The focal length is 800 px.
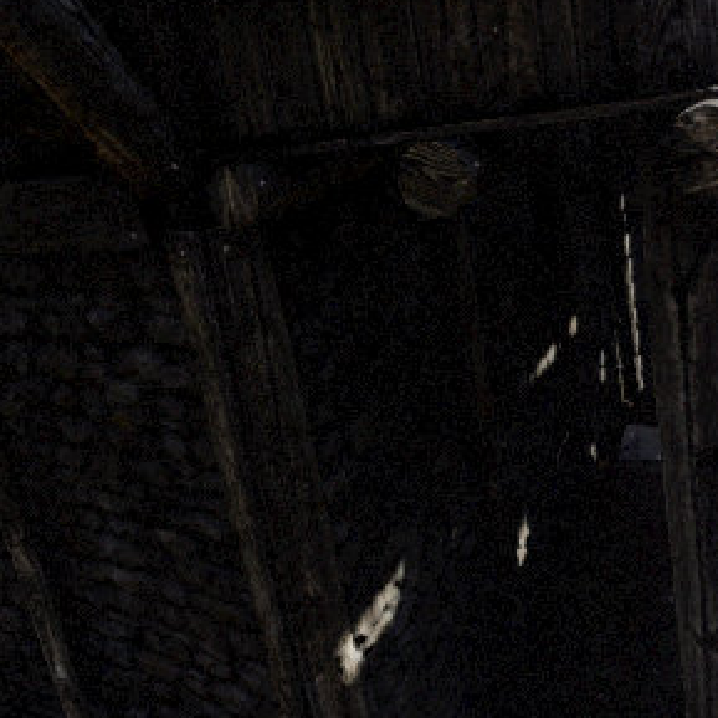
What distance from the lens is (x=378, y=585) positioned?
536 centimetres

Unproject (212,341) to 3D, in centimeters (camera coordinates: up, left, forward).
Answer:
(9, 80, 411)

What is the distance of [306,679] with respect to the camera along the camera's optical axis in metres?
4.84

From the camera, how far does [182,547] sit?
4.93 meters

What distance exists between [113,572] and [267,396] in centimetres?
221

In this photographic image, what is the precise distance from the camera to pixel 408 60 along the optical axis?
3.41 m

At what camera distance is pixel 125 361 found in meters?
4.56

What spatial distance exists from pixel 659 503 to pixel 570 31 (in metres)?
7.29

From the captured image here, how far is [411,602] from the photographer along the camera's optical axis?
5.79 metres

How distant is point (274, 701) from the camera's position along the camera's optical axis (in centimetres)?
512

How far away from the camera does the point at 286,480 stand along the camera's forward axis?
14.5ft

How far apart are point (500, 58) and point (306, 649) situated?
3411 mm

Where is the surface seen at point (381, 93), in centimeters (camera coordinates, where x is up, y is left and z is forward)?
(114, -6, 351)

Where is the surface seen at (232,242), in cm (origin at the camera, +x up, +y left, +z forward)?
(58, 67, 396)

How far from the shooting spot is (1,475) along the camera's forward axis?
5.59 meters
